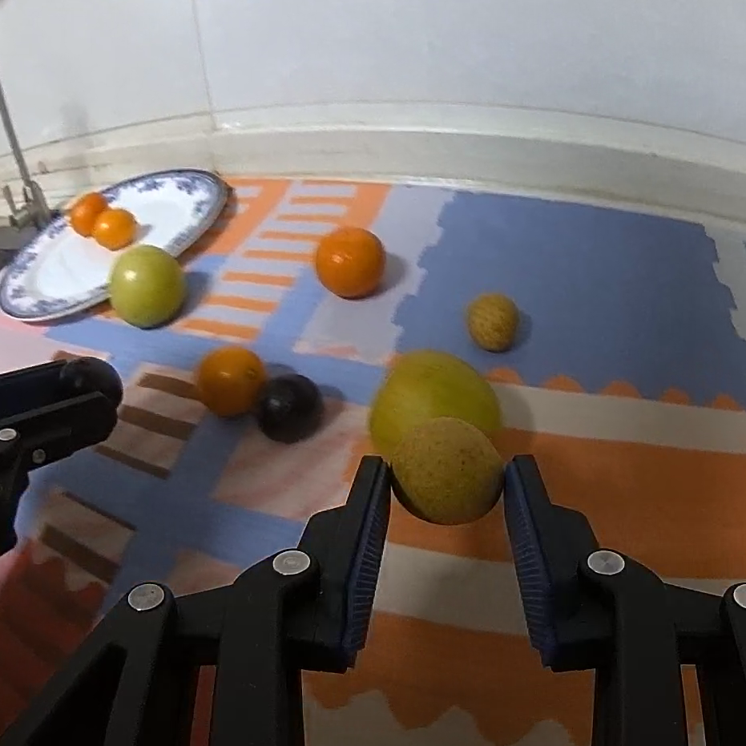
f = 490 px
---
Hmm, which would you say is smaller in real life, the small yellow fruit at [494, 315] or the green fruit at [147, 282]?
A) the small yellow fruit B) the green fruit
A)
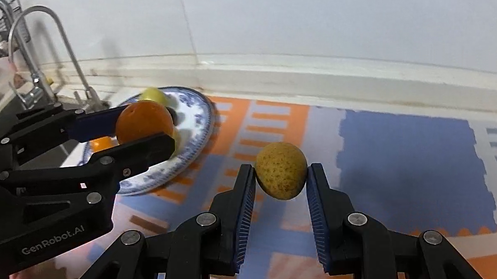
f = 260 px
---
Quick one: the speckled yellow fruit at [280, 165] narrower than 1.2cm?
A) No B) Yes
A)
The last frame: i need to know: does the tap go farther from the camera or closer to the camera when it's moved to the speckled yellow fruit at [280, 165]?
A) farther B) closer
B)
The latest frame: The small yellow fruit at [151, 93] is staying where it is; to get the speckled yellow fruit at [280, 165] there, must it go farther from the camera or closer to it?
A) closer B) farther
B)
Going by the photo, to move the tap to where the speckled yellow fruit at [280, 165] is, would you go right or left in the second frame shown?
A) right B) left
A)
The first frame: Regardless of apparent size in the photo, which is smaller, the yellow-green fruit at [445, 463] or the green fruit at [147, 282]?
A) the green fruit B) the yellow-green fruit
B)
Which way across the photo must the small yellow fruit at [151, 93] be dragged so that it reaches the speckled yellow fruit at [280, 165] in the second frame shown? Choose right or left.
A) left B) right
B)
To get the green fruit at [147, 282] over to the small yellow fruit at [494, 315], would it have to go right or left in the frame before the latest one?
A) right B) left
A)
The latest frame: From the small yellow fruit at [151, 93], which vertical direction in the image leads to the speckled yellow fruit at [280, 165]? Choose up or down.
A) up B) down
B)
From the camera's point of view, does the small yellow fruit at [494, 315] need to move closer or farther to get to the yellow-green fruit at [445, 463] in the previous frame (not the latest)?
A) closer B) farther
A)
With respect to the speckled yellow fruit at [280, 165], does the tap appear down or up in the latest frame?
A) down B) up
B)
